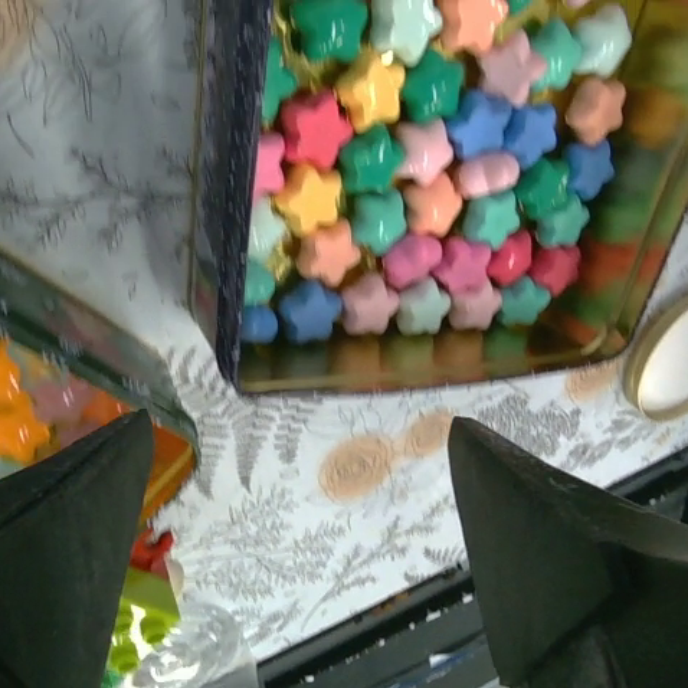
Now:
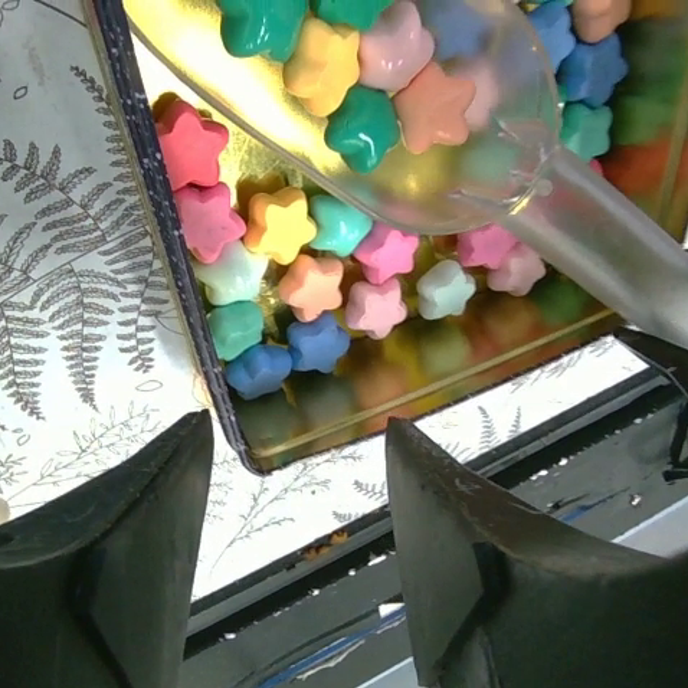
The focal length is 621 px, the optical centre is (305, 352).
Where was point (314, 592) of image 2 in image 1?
[381, 642]
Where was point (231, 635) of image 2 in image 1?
[310, 678]
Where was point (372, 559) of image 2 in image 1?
[429, 614]
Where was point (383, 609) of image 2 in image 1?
[433, 660]
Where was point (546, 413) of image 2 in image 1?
hidden
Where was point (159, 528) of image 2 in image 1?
on the gripper
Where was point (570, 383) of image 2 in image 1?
[599, 471]
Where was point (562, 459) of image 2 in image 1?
hidden
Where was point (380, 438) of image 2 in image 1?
[448, 514]
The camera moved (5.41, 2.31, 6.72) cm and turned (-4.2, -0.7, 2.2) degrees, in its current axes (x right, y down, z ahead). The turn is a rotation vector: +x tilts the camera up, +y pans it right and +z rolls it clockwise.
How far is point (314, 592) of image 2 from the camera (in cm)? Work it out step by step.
Same point in image 1: (381, 642)
Lens distortion: small
Corrected for the turn = (381, 642) rotated by (4.2, 0.7, -2.2) degrees = (396, 586)
Disparity in x = 396 - 314 = 82 px
Pixels from centre = 396 - 305 = 91 px
Depth = (focal length × move right - pixels from centre × move ahead) / disparity = (621 × 5.41 - 91 × 6.72) / 82 = (3359.61 - 611.52) / 82 = 2748.09 / 82 = 33.5 cm
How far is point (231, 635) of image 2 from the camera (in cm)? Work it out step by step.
Same point in image 1: (310, 678)
Lens distortion: small
Corrected for the turn = (310, 678) rotated by (4.2, 0.7, -2.2) degrees = (329, 622)
Disparity in x = 329 - 231 = 98 px
Pixels from centre = 329 - 305 = 24 px
Depth = (focal length × move right - pixels from centre × move ahead) / disparity = (621 × 5.41 - 24 × 6.72) / 98 = (3359.61 - 161.28) / 98 = 3198.33 / 98 = 32.6 cm
